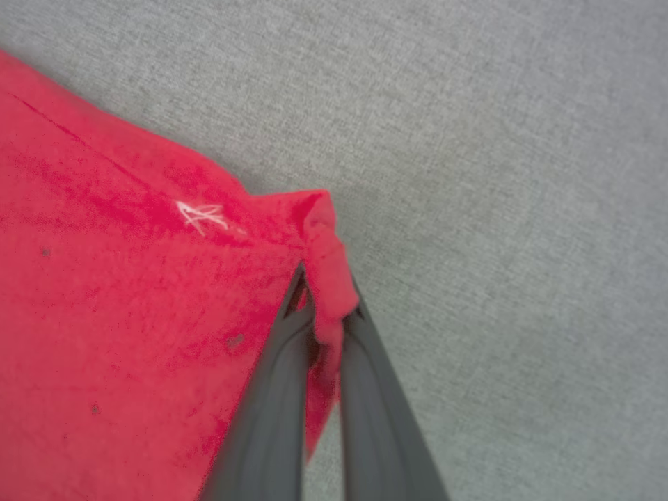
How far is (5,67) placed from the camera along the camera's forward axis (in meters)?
0.11

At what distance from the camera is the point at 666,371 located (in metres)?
0.15

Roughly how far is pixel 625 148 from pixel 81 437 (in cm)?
25.2

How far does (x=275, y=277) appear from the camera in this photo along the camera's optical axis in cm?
12.4

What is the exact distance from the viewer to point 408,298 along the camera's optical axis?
0.14 metres

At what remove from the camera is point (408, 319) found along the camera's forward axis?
0.14 meters

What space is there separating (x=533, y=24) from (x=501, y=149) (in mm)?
58

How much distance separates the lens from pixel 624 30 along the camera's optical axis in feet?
0.50

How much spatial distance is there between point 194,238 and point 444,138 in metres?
0.10

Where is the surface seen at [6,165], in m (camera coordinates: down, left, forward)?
(-0.032, 0.121, 0.117)

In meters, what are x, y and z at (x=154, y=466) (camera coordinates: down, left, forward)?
(0.082, 0.068, 0.125)

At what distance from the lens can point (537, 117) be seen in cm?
14.3

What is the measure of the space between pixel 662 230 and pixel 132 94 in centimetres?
22.8

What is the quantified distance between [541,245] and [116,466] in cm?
18.9

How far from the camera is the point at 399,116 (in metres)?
0.14

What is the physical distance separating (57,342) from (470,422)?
165 mm

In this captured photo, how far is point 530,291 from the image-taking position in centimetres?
14.3

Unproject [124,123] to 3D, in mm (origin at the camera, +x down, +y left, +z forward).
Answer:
(-47, 77, 120)
